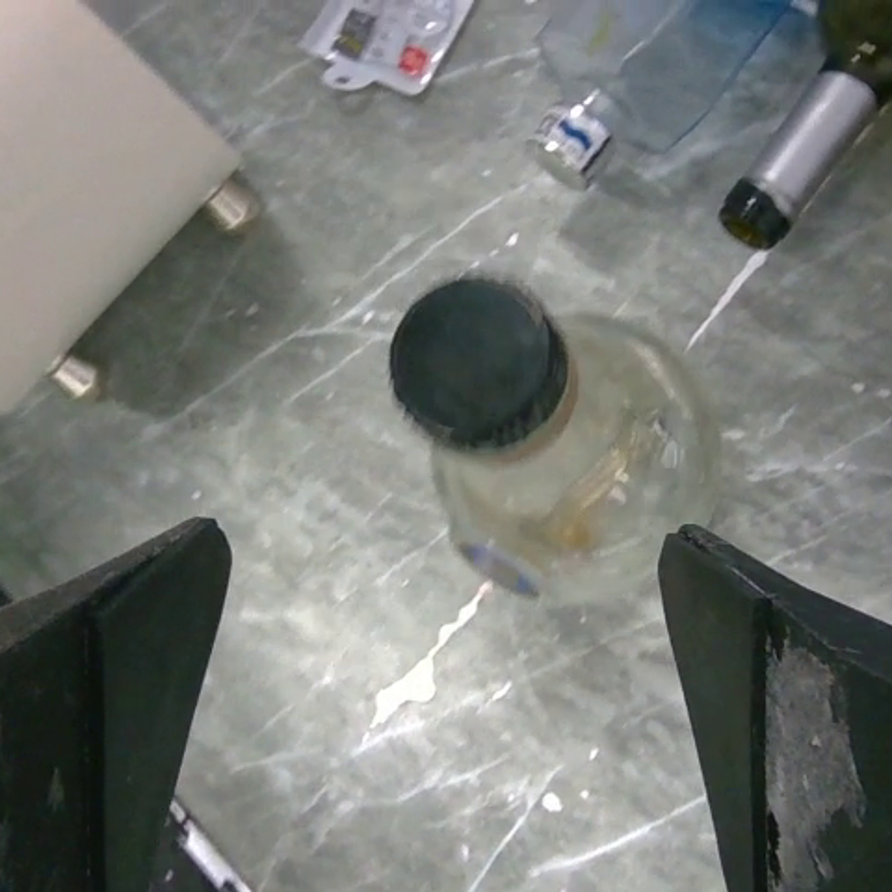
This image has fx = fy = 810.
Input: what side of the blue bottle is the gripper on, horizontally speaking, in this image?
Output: left
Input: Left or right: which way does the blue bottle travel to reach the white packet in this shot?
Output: left
